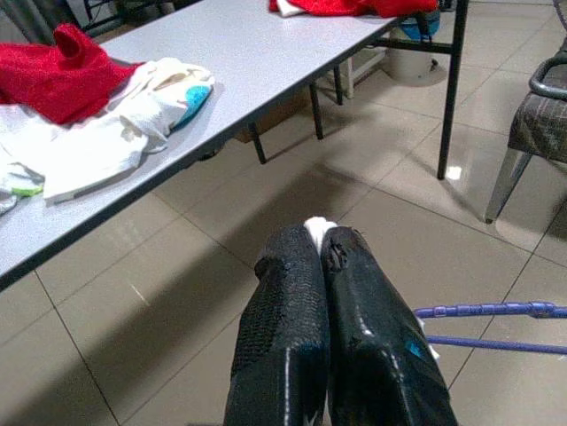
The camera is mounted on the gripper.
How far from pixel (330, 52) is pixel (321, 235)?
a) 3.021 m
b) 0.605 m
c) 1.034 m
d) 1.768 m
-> b
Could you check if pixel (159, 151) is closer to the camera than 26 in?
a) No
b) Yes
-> b
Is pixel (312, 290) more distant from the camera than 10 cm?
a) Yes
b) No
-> b
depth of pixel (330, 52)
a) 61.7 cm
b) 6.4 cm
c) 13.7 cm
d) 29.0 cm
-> a
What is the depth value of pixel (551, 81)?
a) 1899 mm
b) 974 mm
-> b
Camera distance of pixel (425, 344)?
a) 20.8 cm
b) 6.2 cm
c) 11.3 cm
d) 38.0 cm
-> b
